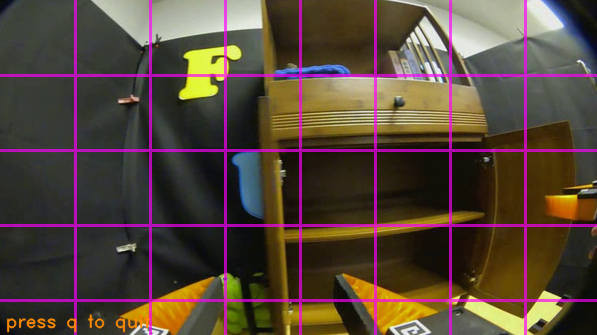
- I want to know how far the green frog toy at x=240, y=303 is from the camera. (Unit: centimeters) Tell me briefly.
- Somewhere near 52.6 cm.
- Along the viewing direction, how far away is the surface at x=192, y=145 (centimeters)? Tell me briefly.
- Approximately 87.7 cm.
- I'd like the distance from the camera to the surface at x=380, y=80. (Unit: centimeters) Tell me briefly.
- 47.4 cm from the camera.
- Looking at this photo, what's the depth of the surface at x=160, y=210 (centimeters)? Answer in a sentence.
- It's 84.0 cm away.
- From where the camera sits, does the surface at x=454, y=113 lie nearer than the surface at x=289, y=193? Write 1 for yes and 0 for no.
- 1
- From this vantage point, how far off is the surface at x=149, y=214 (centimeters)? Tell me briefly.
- About 81.3 cm.
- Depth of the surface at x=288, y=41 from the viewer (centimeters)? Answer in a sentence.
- That's 83.2 cm.
